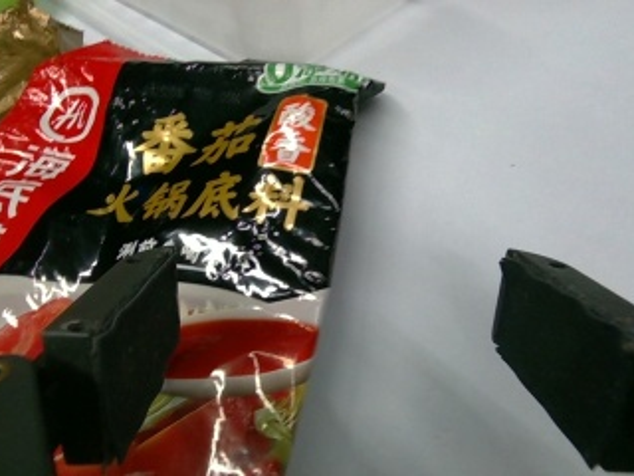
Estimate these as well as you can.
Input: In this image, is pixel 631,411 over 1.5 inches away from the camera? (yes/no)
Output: Yes.
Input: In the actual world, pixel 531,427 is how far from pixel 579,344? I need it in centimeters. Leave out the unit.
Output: 5.5
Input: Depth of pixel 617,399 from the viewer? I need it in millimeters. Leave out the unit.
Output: 65
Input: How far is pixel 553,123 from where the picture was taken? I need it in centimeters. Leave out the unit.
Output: 17.8
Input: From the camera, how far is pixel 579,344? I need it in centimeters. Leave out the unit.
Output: 7.2
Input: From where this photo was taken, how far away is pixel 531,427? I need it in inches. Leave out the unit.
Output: 4.5
